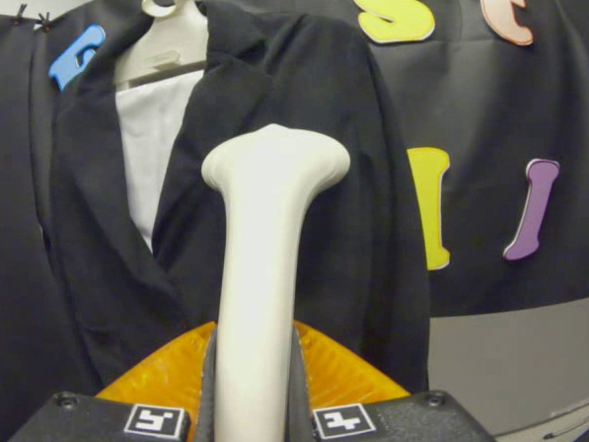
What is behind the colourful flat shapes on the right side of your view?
They are on a dark, smooth sheet that looks like black fabric or plastic.
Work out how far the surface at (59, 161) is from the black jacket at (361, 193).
12.7 in.
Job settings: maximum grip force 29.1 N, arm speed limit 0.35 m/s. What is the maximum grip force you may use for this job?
The maximum grip force is 29.1 N.
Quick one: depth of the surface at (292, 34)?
10.1 in.
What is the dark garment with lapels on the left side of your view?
It is a dark suit-style jacket.
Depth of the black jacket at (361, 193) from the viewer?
10.2 in.
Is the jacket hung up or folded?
Hung up on a hanger.
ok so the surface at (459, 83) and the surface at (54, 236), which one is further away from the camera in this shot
The surface at (459, 83).
